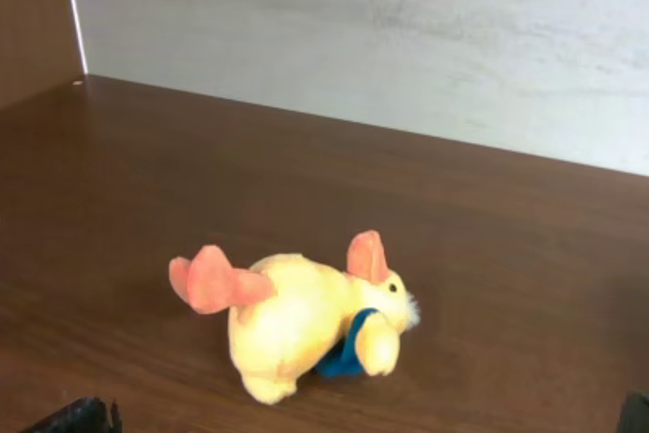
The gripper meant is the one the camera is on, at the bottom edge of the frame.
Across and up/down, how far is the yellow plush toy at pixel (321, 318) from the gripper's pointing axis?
It's 27 millimetres to the left and 90 millimetres down.
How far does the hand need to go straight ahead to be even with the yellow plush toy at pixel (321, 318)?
Close to 161 millimetres.
